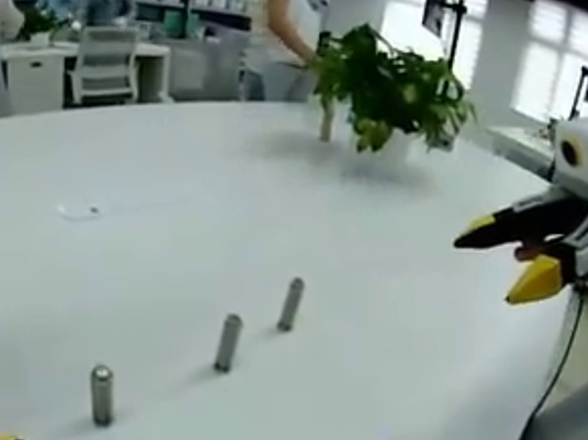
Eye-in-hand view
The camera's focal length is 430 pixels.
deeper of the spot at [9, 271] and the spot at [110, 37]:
the spot at [110, 37]
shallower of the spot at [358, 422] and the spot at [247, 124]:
the spot at [358, 422]
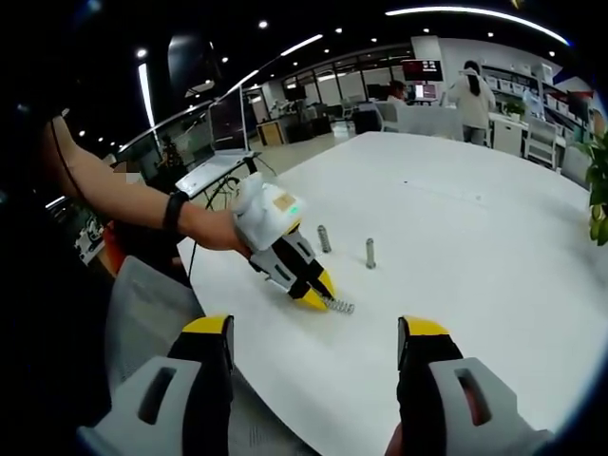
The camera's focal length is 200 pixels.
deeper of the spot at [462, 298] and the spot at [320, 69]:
the spot at [320, 69]
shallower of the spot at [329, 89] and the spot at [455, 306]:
the spot at [455, 306]
